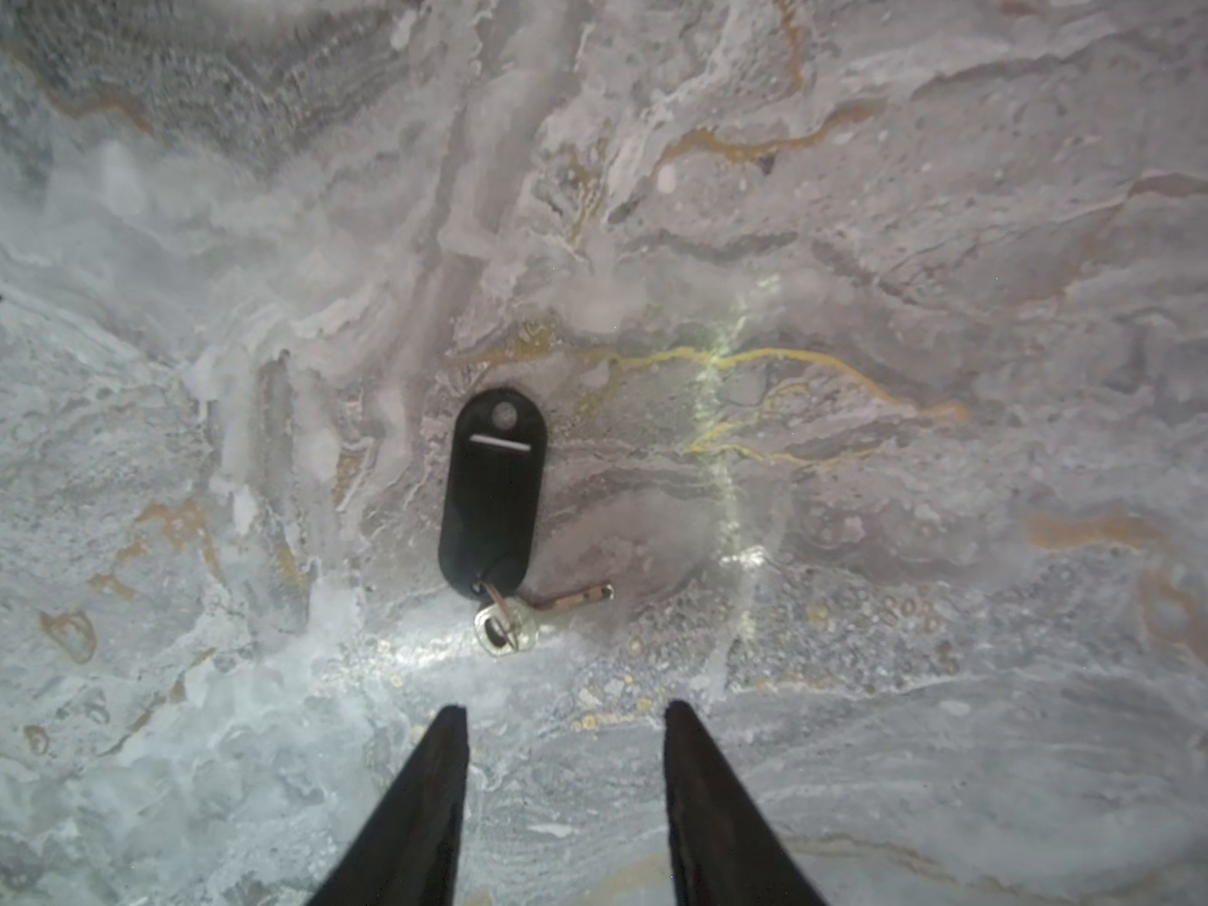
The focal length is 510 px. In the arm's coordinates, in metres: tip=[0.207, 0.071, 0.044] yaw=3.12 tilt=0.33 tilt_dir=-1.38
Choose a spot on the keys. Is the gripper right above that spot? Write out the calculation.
Keys: at (495, 495)
Going straight down, the gripper lands at: (565, 632)
Gap right in the image ~ -0.017 m
Gap up in the image ~ 0.034 m
Image right, in the arm's axes = (cos(yaw), sin(yaw)) = (cos(3.12), sin(3.12)) = (-1.000, 0.022)
Image up, in the arm's axes = (-sin(yaw), cos(yaw)) = (-0.022, -1.000)
Move = gap right * image right + gap up * image up = -0.017 * (-1.000, 0.022) + 0.034 * (-0.022, -1.000) = (0.016, -0.034) m
Target = tip + move = (0.207, 0.071) + (0.016, -0.034) = (0.223, 0.037) m
Distance to move = sqrt(0.016**2 + (-0.034)**2) = 0.038 m
Lined up (within 0.02 m)? 0.038 >= 0.02, so no
